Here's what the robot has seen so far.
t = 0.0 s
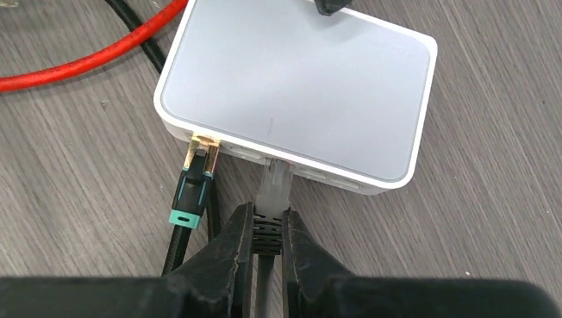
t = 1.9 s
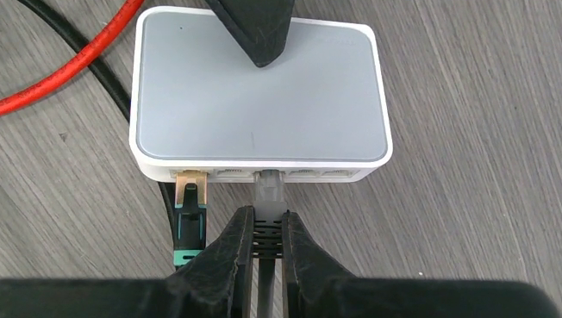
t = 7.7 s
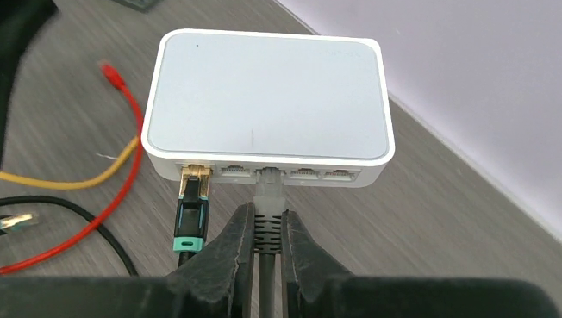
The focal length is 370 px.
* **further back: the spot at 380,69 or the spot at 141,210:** The spot at 141,210
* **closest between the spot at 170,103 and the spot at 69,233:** The spot at 170,103
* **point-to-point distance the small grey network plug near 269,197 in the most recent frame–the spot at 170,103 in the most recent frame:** 5.7 cm
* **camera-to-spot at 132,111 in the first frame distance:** 17.3 cm
